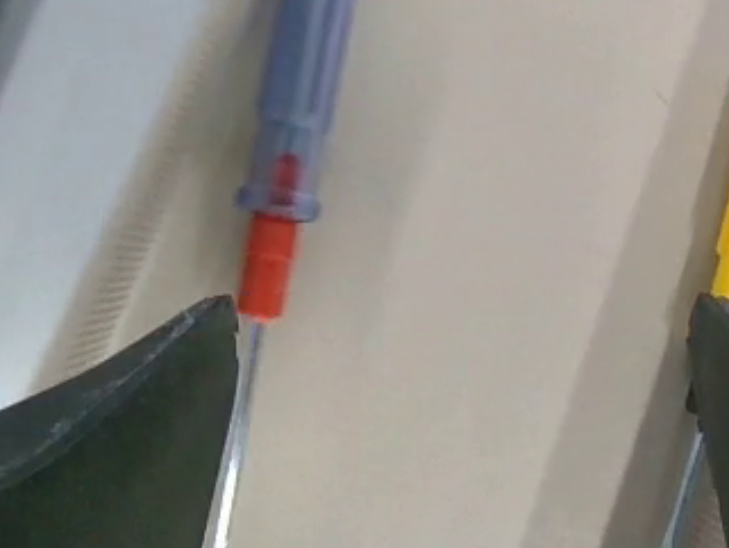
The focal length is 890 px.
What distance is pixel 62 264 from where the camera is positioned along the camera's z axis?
41.5cm

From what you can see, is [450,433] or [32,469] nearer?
[32,469]

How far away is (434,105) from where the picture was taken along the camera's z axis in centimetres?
22.8

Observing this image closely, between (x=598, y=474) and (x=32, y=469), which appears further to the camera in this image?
(x=598, y=474)

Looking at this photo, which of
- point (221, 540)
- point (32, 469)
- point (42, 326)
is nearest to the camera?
point (32, 469)

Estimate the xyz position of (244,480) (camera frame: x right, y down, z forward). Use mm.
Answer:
(-29, 50, 222)

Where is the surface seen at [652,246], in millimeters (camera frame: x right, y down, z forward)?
(78, -7, 231)

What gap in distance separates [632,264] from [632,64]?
0.055m

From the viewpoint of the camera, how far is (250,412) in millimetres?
220

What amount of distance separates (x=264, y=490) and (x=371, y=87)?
104 millimetres

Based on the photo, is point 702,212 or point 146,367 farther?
point 702,212

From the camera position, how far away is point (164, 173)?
222 mm

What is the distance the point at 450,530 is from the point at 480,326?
5.2 cm

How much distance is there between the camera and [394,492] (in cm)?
22.5

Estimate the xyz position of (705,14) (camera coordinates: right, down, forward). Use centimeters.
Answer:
(9.6, -7.3, 23.4)

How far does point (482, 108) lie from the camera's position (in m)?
0.229

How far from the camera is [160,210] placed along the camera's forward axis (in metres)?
0.221

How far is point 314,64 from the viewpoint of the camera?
21.3cm

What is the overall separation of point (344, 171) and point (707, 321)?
0.375 feet

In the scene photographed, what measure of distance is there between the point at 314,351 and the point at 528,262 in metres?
0.060

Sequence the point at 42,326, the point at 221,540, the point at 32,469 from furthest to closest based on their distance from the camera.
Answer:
1. the point at 42,326
2. the point at 221,540
3. the point at 32,469

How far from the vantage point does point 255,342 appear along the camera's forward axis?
22.0 cm

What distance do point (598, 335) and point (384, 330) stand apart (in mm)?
57
